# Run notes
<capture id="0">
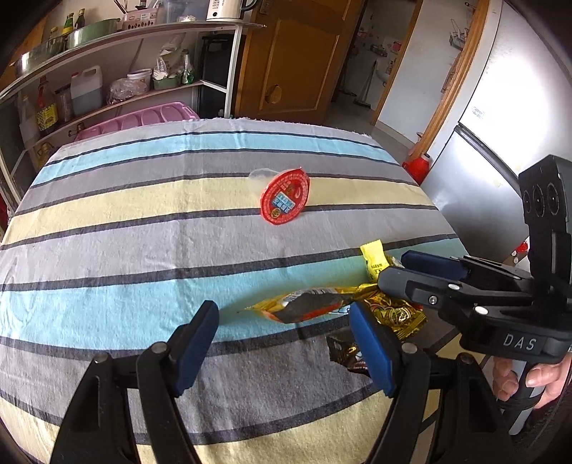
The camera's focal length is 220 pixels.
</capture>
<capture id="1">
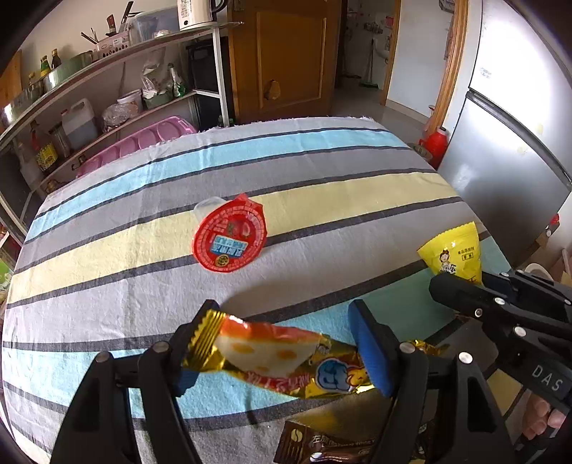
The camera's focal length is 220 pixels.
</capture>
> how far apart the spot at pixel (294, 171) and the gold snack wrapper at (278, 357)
about 6.3 inches
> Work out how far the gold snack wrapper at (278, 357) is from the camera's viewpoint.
about 3.4 inches
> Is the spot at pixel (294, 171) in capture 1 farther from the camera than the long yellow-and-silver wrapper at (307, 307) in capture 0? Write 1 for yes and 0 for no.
1
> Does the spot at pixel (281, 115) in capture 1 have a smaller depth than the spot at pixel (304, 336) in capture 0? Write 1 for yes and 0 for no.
0
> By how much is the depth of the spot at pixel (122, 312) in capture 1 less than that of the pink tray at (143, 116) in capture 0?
21.2 inches
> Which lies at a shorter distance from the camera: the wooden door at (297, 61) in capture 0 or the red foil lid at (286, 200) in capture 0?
the red foil lid
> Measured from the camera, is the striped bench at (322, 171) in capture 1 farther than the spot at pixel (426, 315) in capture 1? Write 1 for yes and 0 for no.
1
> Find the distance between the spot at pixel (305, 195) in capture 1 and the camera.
about 6.9 inches
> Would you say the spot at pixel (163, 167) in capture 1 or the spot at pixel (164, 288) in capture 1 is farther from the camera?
the spot at pixel (163, 167) in capture 1
